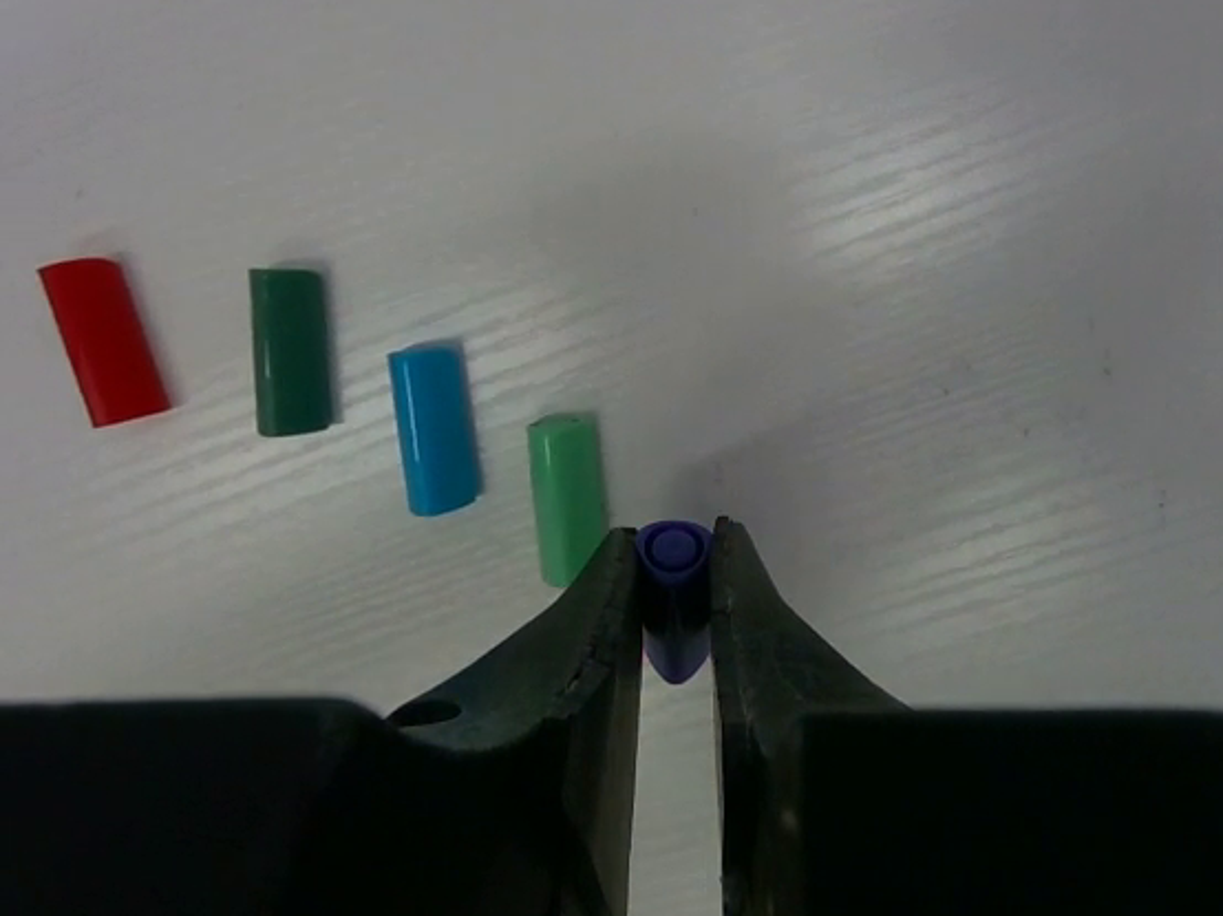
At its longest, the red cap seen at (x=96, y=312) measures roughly 1.2 inches.
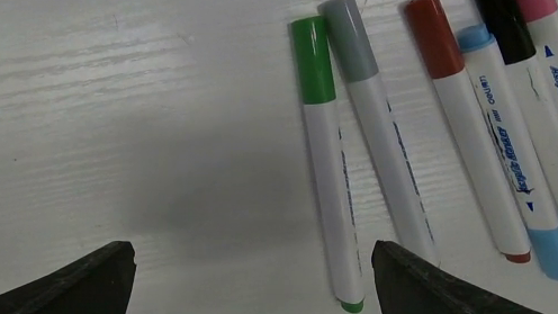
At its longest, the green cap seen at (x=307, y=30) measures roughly 1.2 inches.
